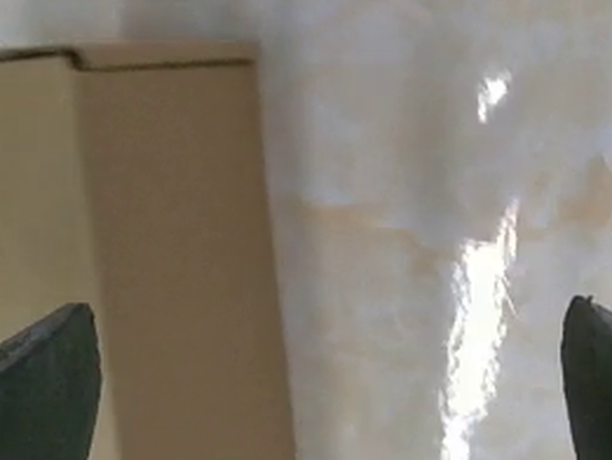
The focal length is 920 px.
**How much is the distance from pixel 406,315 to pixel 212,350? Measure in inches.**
2.5 in.

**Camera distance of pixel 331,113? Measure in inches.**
10.7 in.

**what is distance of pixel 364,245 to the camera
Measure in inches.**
10.9 in.

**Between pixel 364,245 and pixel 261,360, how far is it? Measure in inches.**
1.8 in.

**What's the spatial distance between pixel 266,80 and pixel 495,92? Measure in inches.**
2.7 in.

